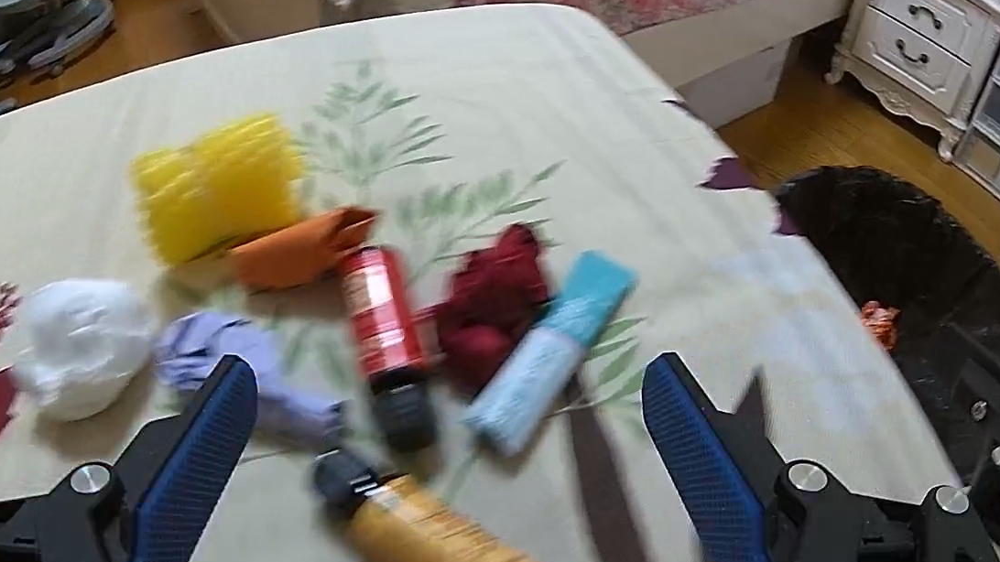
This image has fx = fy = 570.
Please work out how wide the red bottle near (393, 361) is. Measure in m. No need to be exact.
=> roughly 0.02 meters
